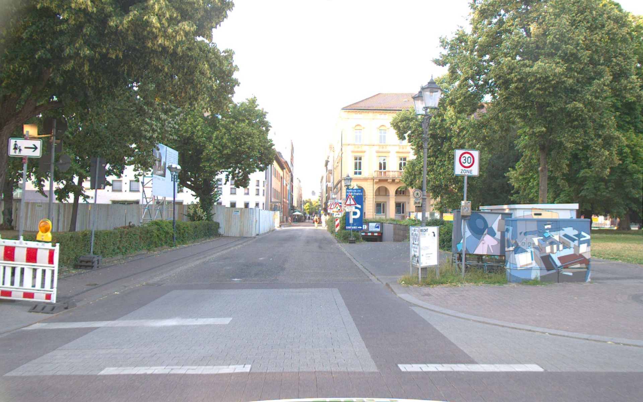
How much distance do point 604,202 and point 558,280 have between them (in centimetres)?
2501

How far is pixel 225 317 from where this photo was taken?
8495mm

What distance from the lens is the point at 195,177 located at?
129 ft

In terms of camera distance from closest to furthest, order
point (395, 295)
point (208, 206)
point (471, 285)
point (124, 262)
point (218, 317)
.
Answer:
1. point (218, 317)
2. point (395, 295)
3. point (471, 285)
4. point (124, 262)
5. point (208, 206)

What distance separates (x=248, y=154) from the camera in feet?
111

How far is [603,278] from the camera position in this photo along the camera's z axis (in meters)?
13.4

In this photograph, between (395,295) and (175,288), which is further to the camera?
(175,288)

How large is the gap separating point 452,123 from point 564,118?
21477 millimetres

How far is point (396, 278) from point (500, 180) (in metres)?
39.2

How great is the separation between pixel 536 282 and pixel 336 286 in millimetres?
4494

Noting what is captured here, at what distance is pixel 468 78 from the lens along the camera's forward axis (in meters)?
24.1

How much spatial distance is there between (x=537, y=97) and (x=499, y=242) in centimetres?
1133

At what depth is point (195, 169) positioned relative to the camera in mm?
35813

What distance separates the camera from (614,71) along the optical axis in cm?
2311

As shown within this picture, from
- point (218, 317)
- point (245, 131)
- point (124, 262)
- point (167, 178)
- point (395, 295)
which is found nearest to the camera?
point (218, 317)

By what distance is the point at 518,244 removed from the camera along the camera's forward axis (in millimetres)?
12284

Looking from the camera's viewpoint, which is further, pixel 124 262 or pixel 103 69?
pixel 124 262

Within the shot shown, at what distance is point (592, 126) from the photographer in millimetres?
23400

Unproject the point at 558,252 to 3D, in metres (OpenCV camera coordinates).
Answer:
(5.29, 1.18, 12.37)

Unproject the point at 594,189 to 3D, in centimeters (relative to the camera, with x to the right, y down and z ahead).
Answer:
(1509, -42, 3045)

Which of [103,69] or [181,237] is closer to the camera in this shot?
[103,69]

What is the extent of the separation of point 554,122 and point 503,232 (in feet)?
45.6

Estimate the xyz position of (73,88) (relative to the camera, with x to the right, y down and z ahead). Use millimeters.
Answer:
(-5639, -2316, 12059)
